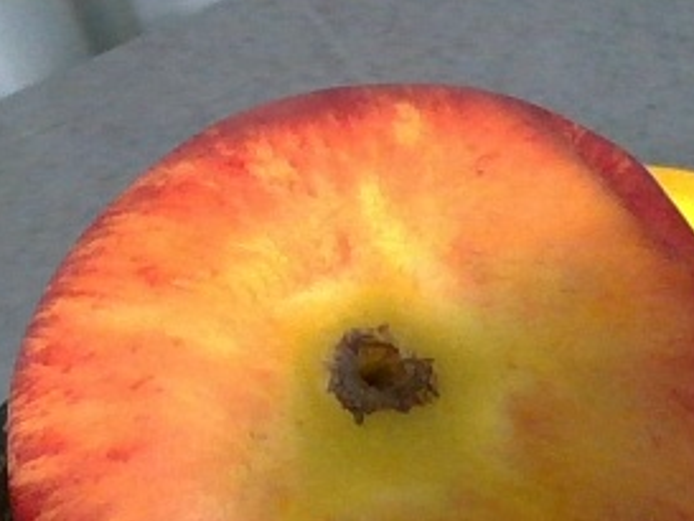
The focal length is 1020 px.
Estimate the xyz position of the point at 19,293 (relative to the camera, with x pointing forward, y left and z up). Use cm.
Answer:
(37.4, 12.3, -1.2)

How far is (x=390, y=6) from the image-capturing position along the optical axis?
17.58 inches

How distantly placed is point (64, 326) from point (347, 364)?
0.90 inches

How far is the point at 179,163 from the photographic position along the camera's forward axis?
8.6 cm

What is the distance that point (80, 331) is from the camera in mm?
80

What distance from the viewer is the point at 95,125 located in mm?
425

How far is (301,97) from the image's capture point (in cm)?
9.0

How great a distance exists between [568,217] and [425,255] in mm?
12

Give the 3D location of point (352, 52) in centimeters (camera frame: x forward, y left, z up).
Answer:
(43.2, -0.2, 8.9)

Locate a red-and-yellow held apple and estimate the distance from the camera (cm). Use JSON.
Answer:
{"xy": [395, 405], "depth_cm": 7.5}

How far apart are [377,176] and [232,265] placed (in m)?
0.01

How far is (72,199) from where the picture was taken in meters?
0.40

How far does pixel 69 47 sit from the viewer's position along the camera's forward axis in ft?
1.46

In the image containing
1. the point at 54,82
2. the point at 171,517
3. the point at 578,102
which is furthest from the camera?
the point at 54,82

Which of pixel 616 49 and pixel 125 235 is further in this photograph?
pixel 616 49

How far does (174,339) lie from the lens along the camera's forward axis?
0.254 feet

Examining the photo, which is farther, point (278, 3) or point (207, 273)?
point (278, 3)

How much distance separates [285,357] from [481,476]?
0.02 m
